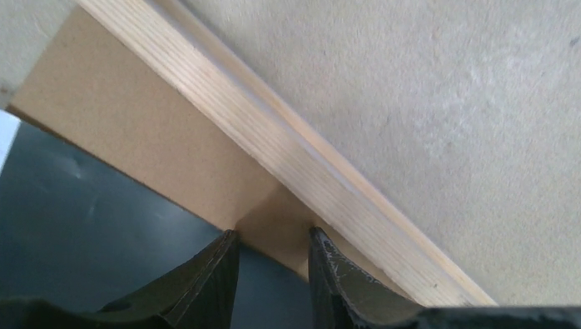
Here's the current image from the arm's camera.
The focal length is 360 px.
Input: Does point x=463, y=62 fall at a range of less than 30 cm from the camera?
Output: Yes
Input: Depth of point x=166, y=195 from the viewer? Roughly is fine.
Output: The camera is separated from point x=166, y=195 by 15 cm.
Input: If I drew a straight line from point x=61, y=175 to point x=463, y=62, how long would it be? Roughly is fine.
Output: The direct distance between point x=61, y=175 and point x=463, y=62 works out to 16 cm.
